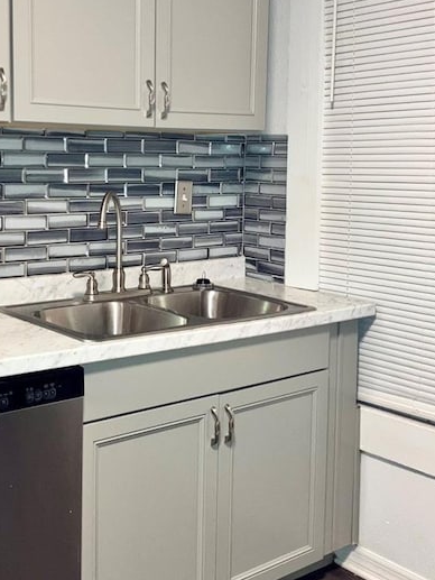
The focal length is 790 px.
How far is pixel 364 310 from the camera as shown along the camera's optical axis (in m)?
2.58

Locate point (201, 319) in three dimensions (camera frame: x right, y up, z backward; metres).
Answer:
(-0.05, -0.08, -2.28)

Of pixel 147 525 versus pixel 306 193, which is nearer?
pixel 147 525

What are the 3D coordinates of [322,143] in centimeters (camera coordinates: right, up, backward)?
(37, 51, -274)

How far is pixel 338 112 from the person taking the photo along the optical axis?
2680 millimetres

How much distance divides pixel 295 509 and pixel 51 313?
3.19 feet

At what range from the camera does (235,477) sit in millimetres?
2325

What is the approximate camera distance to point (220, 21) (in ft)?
8.13

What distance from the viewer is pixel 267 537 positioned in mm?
2444

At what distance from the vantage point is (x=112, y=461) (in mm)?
2023

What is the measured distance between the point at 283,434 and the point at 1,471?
3.10 feet

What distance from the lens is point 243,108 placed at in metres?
2.60

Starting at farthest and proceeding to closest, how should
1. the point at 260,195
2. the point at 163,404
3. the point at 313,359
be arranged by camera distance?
the point at 260,195, the point at 313,359, the point at 163,404

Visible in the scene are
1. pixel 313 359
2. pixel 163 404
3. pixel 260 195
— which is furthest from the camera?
pixel 260 195

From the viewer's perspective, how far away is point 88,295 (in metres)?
2.50

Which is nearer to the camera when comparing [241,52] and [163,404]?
[163,404]

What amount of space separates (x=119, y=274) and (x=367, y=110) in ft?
3.21

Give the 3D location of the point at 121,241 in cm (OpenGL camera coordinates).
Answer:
(-31, 16, -256)

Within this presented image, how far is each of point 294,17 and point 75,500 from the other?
5.89 ft

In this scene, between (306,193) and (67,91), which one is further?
(306,193)

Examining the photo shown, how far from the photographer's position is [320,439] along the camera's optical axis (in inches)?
101

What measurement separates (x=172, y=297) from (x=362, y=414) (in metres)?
0.75

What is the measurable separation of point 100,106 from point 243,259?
1.06 m
